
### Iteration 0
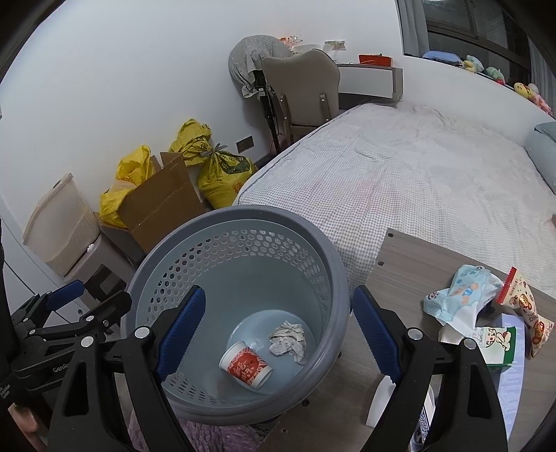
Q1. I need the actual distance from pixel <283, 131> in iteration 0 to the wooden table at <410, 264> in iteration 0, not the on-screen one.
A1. 54.4 inches

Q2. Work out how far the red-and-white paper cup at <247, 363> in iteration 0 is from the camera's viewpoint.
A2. 12.7 inches


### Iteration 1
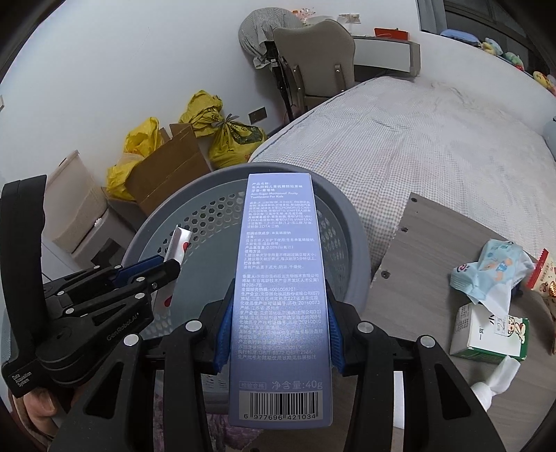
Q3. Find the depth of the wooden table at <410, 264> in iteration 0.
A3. 8.5 inches

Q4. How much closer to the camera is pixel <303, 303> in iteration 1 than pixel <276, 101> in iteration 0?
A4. 42.0 inches

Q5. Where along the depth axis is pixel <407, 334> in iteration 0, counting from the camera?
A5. 2.6 inches

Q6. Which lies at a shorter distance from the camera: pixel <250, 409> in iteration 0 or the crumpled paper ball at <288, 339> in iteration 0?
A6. pixel <250, 409> in iteration 0

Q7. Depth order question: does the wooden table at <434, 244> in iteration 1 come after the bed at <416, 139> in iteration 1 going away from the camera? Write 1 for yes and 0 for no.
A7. 0

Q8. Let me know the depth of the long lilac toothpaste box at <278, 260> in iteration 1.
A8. 4.2 inches

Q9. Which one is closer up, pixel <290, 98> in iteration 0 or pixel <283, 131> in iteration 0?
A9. pixel <290, 98> in iteration 0

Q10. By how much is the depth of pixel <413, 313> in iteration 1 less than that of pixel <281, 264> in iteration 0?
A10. 7.3 inches

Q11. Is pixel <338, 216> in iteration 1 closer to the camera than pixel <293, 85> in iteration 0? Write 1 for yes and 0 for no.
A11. 1

